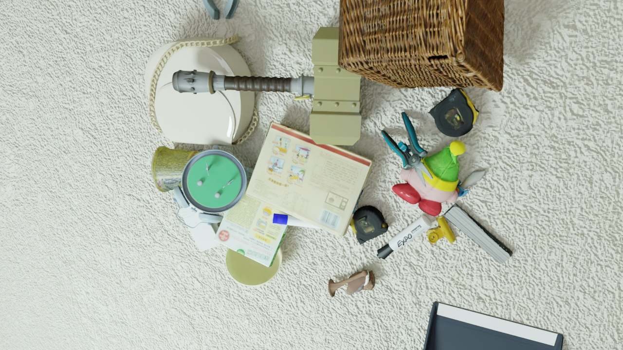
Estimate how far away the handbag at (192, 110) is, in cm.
88.3
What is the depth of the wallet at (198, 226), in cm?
101.2
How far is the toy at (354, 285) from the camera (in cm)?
90.9
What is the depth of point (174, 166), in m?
0.90
